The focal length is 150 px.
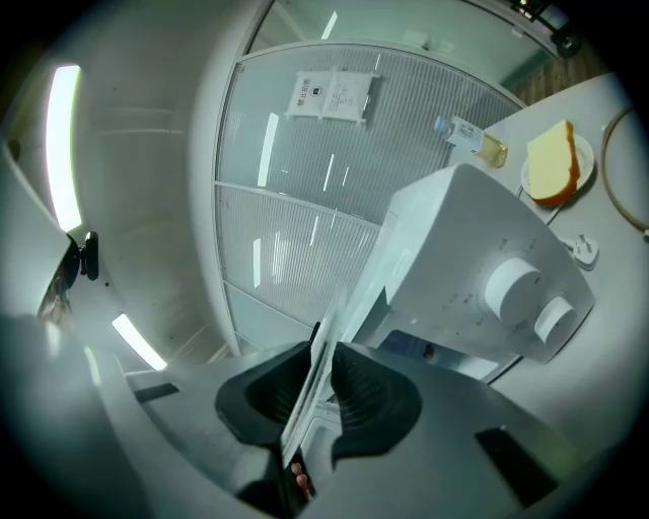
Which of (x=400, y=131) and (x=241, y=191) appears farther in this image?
(x=241, y=191)

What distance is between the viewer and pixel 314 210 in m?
0.912

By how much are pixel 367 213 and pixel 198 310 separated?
11.005ft

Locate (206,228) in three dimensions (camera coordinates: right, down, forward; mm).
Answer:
(-1238, -386, 1343)

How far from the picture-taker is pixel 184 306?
2108 mm

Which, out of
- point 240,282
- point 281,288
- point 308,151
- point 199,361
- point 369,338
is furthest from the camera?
point 199,361

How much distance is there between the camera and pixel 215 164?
38.17 inches

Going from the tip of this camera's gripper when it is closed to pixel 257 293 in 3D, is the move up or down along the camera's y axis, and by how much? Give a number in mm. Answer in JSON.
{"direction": "down", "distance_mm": 234}

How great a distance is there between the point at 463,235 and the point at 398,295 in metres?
0.052

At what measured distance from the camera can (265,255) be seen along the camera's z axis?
3.979 ft

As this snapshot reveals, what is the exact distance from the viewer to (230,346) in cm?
260.4

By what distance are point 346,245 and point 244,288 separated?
3.938ft

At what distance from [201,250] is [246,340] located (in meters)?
1.509

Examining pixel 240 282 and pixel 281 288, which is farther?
pixel 240 282

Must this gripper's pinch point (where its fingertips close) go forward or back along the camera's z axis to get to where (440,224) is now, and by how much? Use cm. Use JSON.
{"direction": "back", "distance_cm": 3.7}

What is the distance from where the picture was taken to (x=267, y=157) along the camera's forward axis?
84.8cm

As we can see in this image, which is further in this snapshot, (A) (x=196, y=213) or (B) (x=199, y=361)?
(B) (x=199, y=361)

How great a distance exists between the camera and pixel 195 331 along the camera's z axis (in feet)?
7.835

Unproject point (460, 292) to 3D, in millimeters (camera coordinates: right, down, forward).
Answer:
(85, 17, 76)

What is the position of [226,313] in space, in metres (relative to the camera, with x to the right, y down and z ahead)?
(-1.430, 0.703, 1.952)

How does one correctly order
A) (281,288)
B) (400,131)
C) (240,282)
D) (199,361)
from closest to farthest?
1. (400,131)
2. (281,288)
3. (240,282)
4. (199,361)

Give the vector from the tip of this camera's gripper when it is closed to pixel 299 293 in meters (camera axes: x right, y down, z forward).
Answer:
(-0.206, 0.182, 1.153)

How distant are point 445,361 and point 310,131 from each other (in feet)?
3.624

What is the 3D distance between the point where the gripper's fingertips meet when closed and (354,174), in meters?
0.856

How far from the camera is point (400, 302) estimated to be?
3.66 inches

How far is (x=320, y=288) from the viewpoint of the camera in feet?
3.805

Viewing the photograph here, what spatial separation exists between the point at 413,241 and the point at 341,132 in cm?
89.4
